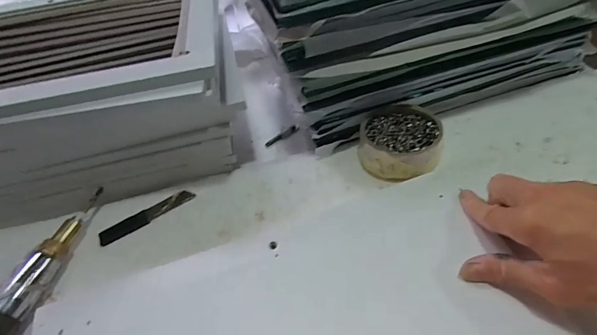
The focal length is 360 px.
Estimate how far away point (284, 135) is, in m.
0.47
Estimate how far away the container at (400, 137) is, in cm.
39.6
